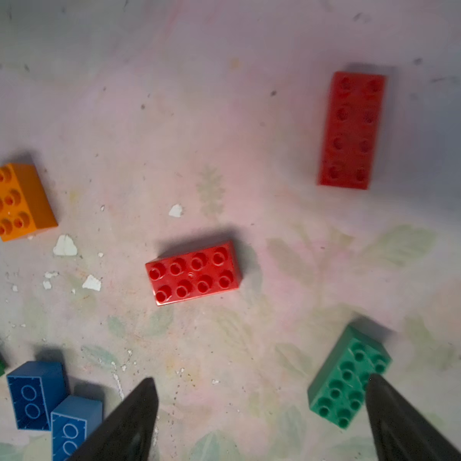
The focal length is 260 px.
If the orange studded plastic brick at [17, 204] and the red studded plastic brick at [357, 90] traded places in a tray, with the orange studded plastic brick at [17, 204] moving to where the red studded plastic brick at [357, 90] is, which way in the image would the orange studded plastic brick at [17, 204] move, left or right? right
To move the red studded plastic brick at [357, 90] off the picture by the shortest route, should it be slid left or right? right
